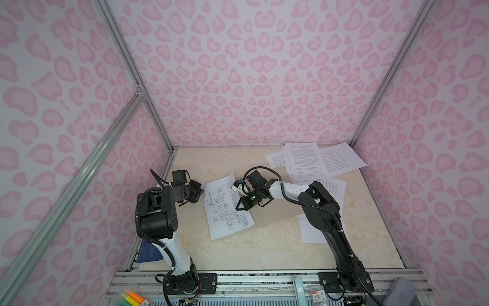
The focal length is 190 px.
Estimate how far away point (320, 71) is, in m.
0.911
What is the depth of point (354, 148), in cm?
124.7
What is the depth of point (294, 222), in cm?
91.1
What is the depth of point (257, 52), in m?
0.854
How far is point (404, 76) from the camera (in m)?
0.847
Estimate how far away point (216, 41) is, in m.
0.820
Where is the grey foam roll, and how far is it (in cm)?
(402, 292), 69.4 cm
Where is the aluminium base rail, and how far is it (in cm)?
(300, 287), 70.1 cm
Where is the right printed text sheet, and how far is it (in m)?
(339, 158), 1.170 m
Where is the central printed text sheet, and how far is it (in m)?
(306, 162), 1.151 m
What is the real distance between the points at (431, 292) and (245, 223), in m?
0.770
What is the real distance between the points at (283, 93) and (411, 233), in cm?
86.8
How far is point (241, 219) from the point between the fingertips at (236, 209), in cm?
5.4
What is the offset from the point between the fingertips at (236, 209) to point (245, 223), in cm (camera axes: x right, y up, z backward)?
4.7, -5.8, 3.7
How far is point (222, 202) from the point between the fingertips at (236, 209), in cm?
8.3
